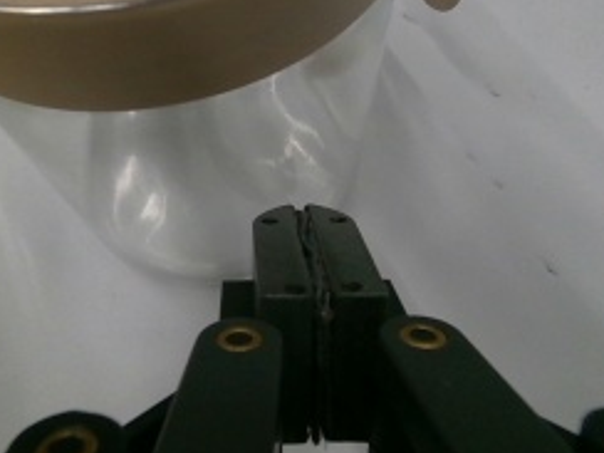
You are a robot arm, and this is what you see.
From the viewpoint of this photo, the point at (565,30) is 16.8 centimeters away.
Out of the point at (535,362) and the point at (273,283), the one further from the camera is the point at (535,362).
The distance from the camera to the point at (493,23) is 17.0 centimeters.
The point at (330,451) is at a depth of 11.8 centimeters.
Comparing how far the point at (219,397) and the point at (110,209) are from the camera, the farther is the point at (110,209).
The vector from the point at (219,397) to the point at (565,30) has a length of 16.1 centimeters.
